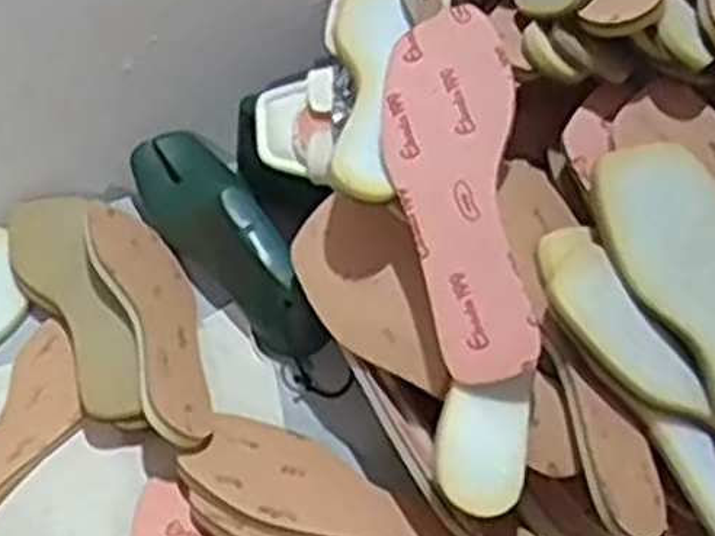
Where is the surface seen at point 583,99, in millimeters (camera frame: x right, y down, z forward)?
(140, -104, 655)

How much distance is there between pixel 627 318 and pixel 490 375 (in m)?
0.092

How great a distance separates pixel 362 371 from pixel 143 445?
0.164 m

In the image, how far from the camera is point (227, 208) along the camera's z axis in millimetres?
752

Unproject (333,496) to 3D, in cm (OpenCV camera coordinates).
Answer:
(-1.5, 14.7, 65.5)

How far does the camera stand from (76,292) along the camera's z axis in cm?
76.9

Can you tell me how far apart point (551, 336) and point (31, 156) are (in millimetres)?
442

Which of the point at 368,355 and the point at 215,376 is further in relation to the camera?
the point at 215,376

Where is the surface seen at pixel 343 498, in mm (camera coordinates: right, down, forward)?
(-9, 148, 653)

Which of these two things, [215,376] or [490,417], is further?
[215,376]

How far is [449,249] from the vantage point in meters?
0.618

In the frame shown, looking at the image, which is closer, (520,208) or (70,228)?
(520,208)

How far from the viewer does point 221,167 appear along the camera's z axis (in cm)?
87.4

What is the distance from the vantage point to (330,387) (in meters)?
0.749

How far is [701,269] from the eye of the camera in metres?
0.621

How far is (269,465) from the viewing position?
66.9 cm

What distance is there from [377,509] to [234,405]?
14.6 cm

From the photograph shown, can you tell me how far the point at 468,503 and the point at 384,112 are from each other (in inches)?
9.70

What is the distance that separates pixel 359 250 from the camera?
683 millimetres

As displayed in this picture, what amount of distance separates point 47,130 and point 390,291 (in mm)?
322

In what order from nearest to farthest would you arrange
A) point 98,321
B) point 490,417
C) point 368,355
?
point 490,417, point 368,355, point 98,321

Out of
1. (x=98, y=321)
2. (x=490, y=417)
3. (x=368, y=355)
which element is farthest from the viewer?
(x=98, y=321)

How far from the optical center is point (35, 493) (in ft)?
2.243
